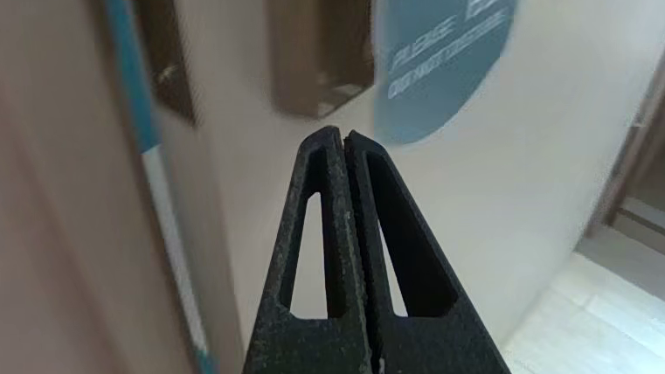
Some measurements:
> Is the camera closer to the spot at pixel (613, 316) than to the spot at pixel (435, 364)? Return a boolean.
False
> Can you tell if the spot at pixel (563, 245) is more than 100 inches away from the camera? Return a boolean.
False
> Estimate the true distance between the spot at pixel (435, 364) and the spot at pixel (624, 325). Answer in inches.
50.1 inches.
